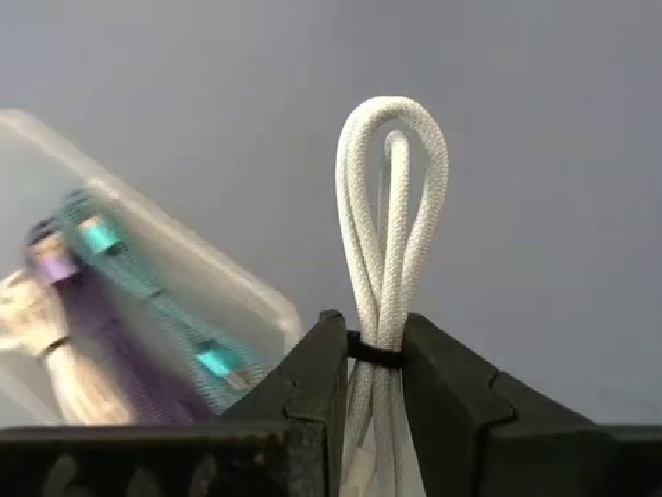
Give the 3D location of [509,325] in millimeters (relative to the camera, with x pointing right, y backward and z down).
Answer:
(104, -260, 44)

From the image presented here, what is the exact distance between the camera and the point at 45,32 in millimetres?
344

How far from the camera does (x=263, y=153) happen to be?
0.303 metres

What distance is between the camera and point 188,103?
0.318 metres

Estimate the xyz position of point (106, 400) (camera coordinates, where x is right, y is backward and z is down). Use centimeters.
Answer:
(-13.2, -26.3, 8.9)

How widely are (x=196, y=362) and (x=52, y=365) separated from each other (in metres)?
0.088

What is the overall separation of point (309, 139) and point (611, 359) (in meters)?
0.226

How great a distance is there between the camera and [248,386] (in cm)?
26.3

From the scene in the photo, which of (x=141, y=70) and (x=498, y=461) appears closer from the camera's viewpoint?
(x=498, y=461)

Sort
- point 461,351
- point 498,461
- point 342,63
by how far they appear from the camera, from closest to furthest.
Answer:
1. point 498,461
2. point 461,351
3. point 342,63

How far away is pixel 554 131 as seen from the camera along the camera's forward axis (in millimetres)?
291

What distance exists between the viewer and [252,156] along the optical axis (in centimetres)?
30.3

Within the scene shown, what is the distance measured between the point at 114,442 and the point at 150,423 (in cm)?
25.5

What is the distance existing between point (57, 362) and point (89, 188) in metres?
0.115

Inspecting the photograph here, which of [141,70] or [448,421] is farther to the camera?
[141,70]

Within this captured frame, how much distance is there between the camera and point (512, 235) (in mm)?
274

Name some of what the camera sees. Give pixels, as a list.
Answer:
- dark tie band (374, 351)
- purple cable (113, 345)
- teal-green cable (149, 300)
- white bundled cable (388, 208)

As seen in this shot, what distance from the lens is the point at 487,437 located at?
0.188 ft
